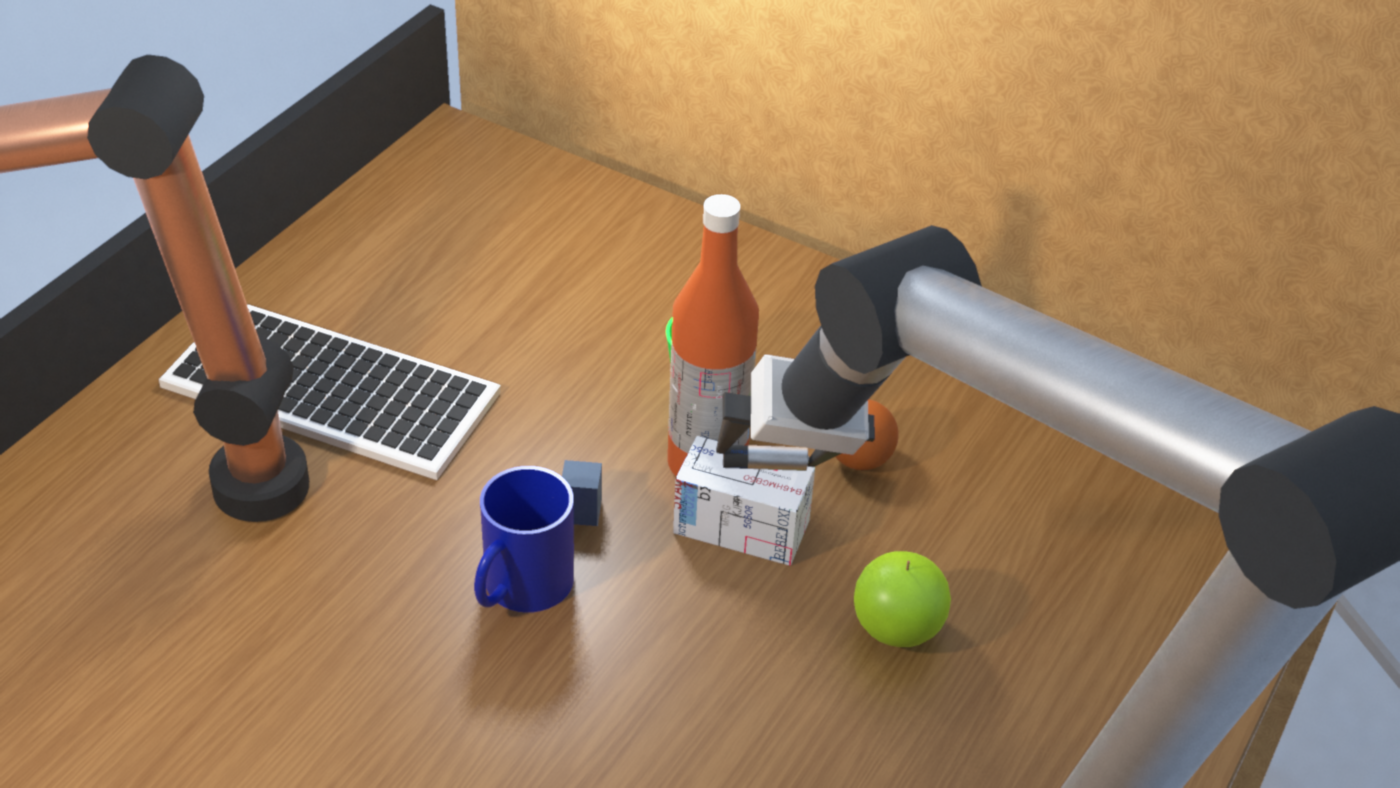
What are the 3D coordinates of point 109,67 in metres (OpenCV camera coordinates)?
(-1.218, -0.673, 3.871)

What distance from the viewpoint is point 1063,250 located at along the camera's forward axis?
1.909m

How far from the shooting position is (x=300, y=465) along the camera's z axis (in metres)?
1.699

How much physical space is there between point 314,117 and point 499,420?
41.6 centimetres

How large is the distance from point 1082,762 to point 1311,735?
1722 mm

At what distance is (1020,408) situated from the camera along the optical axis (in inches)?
43.08

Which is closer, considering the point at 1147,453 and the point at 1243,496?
the point at 1243,496

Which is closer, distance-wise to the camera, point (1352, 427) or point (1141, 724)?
point (1352, 427)

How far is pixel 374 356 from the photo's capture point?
1836 mm

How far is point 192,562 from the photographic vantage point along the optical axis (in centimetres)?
165.6

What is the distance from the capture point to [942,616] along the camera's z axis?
158.4 cm

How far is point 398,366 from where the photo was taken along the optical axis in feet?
5.993

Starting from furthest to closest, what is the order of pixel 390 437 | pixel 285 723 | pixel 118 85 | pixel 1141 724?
pixel 390 437 → pixel 285 723 → pixel 118 85 → pixel 1141 724

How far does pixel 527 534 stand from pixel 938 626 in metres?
0.355

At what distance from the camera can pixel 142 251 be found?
180.9 centimetres

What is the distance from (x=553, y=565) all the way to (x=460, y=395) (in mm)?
269

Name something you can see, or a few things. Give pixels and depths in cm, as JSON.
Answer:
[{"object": "mug", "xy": [526, 556], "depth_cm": 157.9}, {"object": "keyboard", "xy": [362, 395], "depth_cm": 179.5}]

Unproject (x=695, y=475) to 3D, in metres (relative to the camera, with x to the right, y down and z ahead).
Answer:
(-0.004, 0.072, 1.658)
